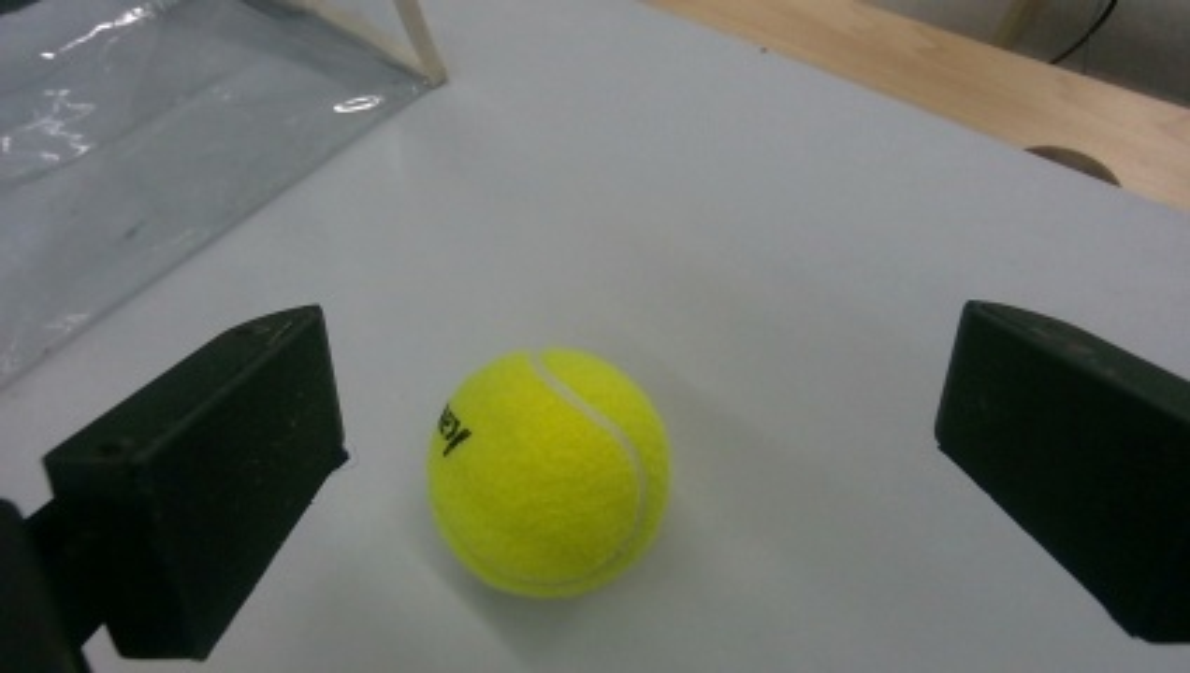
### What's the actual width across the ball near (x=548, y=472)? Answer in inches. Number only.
2.4

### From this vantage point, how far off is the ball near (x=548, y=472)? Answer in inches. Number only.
5.6

